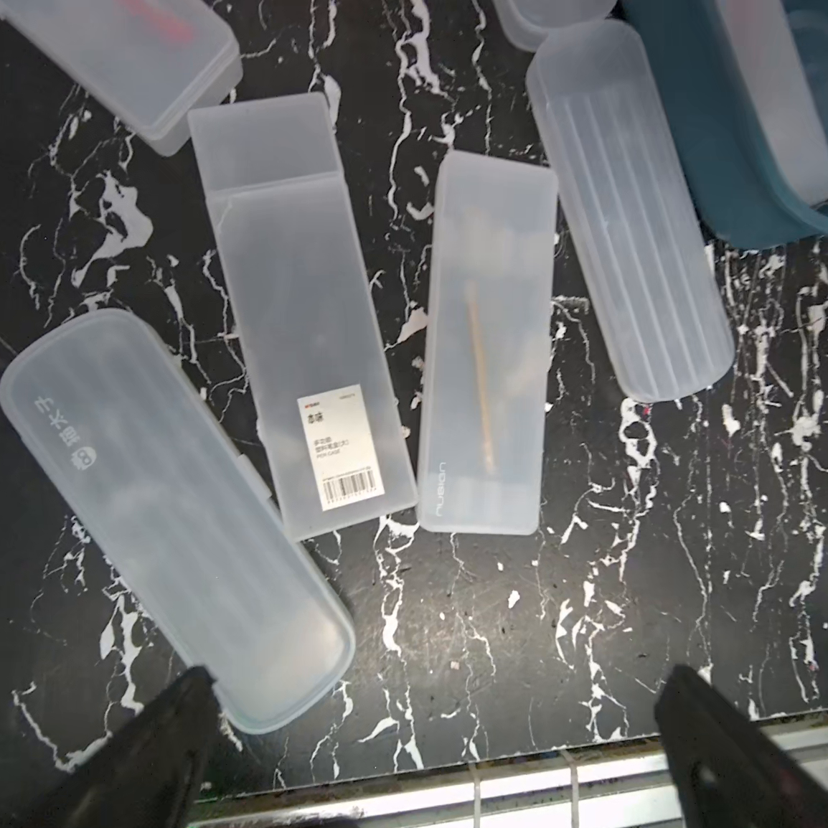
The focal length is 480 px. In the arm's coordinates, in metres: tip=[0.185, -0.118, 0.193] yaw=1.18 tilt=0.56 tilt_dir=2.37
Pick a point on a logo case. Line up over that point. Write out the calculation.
Logo case: pixel (171, 514)
Spot straight below the gripper: (370, 529)
Offset right in the picture ≈ -0.103 m
Offset up in the picture ≈ 0.013 m
Picture right, in the arm's axes = (cos(yaw), sin(yaw)) = (cos(1.18), sin(1.18)) = (0.381, 0.925)
Picture up, in the arm's axes = (-sin(yaw), cos(yaw)) = (-0.925, 0.381)
Move = offset right · picture right + offset up · picture up = -0.103 · (0.381, 0.925) + 0.013 · (-0.925, 0.381) = (-0.051, -0.090) m
New position = tip + move = (0.185, -0.118) + (-0.051, -0.090) = (0.134, -0.208) m
Distance to move = √((-0.051)² + (-0.090)²) = 0.103 m
Already lined up (within 0.02 m)? 0.103 ≥ 0.02, so no
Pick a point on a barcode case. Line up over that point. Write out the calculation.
Barcode case: pixel (302, 319)
Spot straight below the gripper: (370, 529)
Offset right in the picture ≈ -0.036 m
Offset up in the picture ≈ 0.106 m
Picture right, in the arm's axes = (cos(yaw), sin(yaw)) = (cos(1.18), sin(1.18)) = (0.381, 0.925)
Picture up, in the arm's axes = (-sin(yaw), cos(yaw)) = (-0.925, 0.381)
Move = offset right · picture right + offset up · picture up = -0.036 · (0.381, 0.925) + 0.106 · (-0.925, 0.381) = (-0.112, 0.007) m
New position = tip + move = (0.185, -0.118) + (-0.112, 0.007) = (0.073, -0.111) m
Distance to move = √((-0.112)² + 0.007²) = 0.112 m
Already lined up (within 0.02 m)? 0.112 ≥ 0.02, so no
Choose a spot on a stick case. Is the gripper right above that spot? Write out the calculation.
Stick case: pixel (488, 342)
Spot straight below the gripper: (370, 529)
Offset right in the picture ≈ 0.069 m
Offset up in the picture ≈ 0.101 m
Picture right, in the arm's axes = (cos(yaw), sin(yaw)) = (cos(1.18), sin(1.18)) = (0.381, 0.925)
Picture up, in the arm's axes = (-sin(yaw), cos(yaw)) = (-0.925, 0.381)
Move = offset right · picture right + offset up · picture up = 0.069 · (0.381, 0.925) + 0.101 · (-0.925, 0.381) = (-0.067, 0.102) m
New position = tip + move = (0.185, -0.118) + (-0.067, 0.102) = (0.118, -0.016) m
Distance to move = √((-0.067)² + 0.102²) = 0.122 m
Lined up (within 0.02 m)? 0.122 ≥ 0.02, so no
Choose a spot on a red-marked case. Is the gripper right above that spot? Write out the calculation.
Red-marked case: pixel (118, 59)
Spot straight below the gripper: (370, 529)
Offset right in the picture ≈ -0.123 m
Offset up in the picture ≈ 0.223 m
Picture right, in the arm's axes = (cos(yaw), sin(yaw)) = (cos(1.18), sin(1.18)) = (0.381, 0.925)
Picture up, in the arm's axes = (-sin(yaw), cos(yaw)) = (-0.925, 0.381)
Move = offset right · picture right + offset up · picture up = -0.123 · (0.381, 0.925) + 0.223 · (-0.925, 0.381) = (-0.253, -0.029) m
New position = tip + move = (0.185, -0.118) + (-0.253, -0.029) = (-0.068, -0.147) m
Distance to move = √((-0.253)² + (-0.029)²) = 0.255 m
Lined up (within 0.02 m)? 0.255 ≥ 0.02, so no
